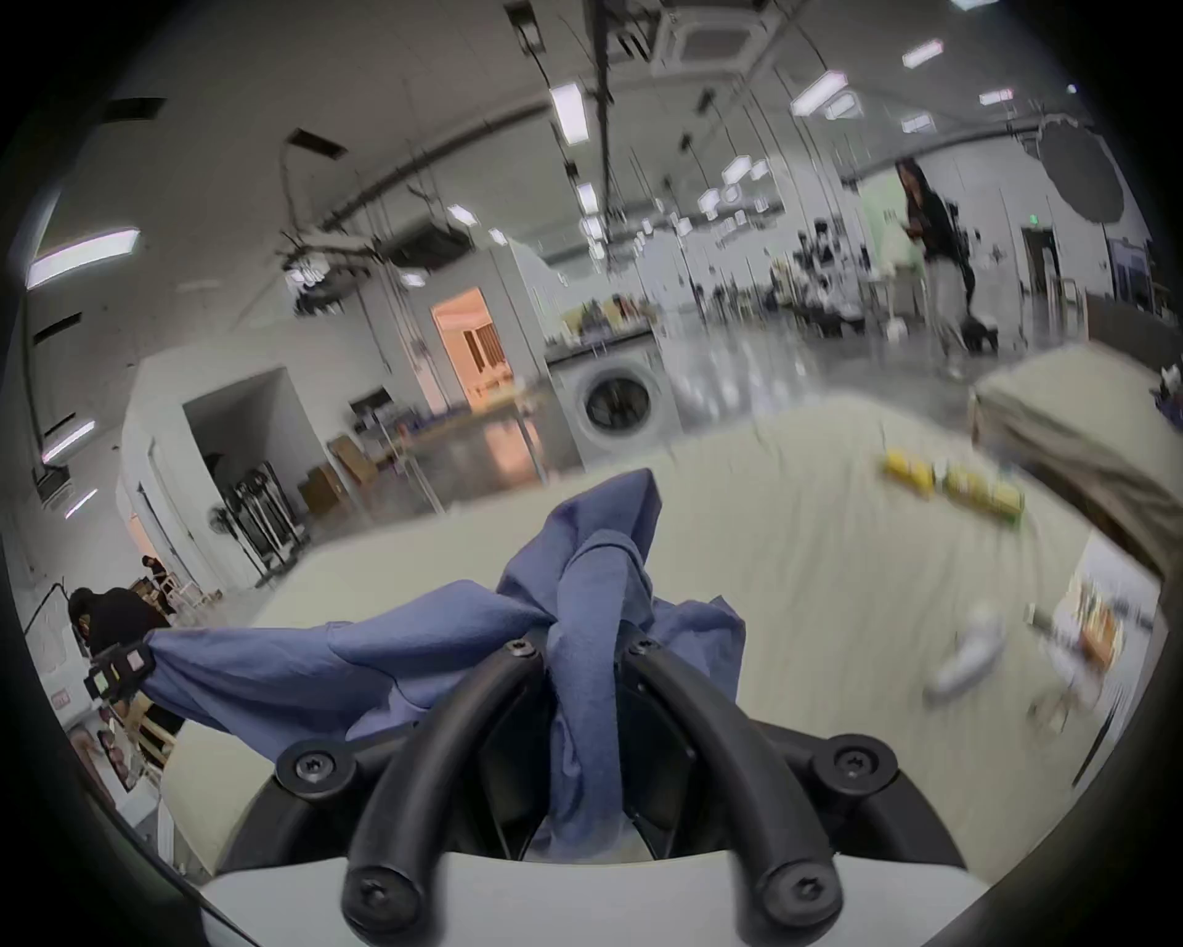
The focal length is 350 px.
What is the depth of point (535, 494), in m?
0.91
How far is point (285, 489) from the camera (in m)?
4.62
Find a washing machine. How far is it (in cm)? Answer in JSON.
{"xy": [593, 380], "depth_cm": 177.6}
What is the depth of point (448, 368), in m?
6.52
